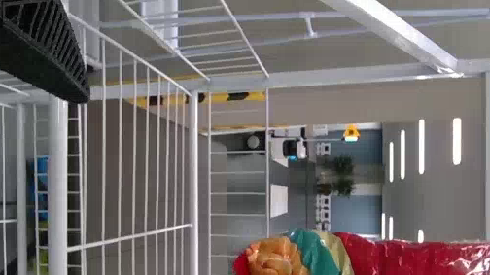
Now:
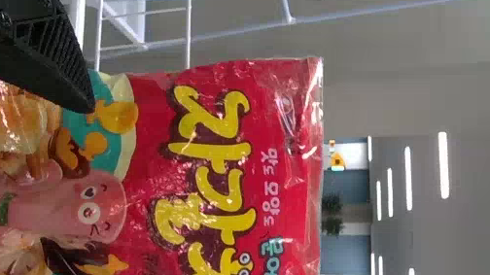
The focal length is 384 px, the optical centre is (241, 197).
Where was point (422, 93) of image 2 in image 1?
[431, 93]
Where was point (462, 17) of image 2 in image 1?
[470, 28]
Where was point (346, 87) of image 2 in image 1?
[361, 90]
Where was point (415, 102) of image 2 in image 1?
[425, 99]
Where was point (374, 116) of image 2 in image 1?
[387, 108]
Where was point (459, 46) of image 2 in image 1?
[465, 56]
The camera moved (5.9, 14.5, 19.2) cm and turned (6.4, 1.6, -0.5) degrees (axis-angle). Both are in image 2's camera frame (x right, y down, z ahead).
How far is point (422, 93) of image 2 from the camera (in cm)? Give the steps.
In image 1: (431, 93)
Lens distortion: small
Without the rotation = (431, 93) rotated by (-6.4, -1.6, 0.5) degrees = (414, 140)
Disparity in y = 140 - 93 = 47 px
Pixels from centre = 140 - 197 = -57 px
Depth = (focal length * move down - pixels from centre * move ahead) / disparity = (384 * 14.5 - (-57) * 19.2) / 47 = (5568 - (-1094.4)) / 47 = 6662.4 / 47 = 141.8 cm
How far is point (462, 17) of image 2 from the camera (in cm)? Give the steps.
In image 1: (470, 28)
Lens distortion: small
Without the rotation = (470, 28) rotated by (-6.4, -1.6, 0.5) degrees = (448, 81)
Disparity in y = 81 - 17 = 64 px
Pixels from centre = 81 - 197 = -116 px
Depth = (focal length * move down - pixels from centre * move ahead) / disparity = (384 * 14.5 - (-116) * 19.2) / 64 = (5568 - (-2227.2)) / 64 = 7795.2 / 64 = 121.8 cm
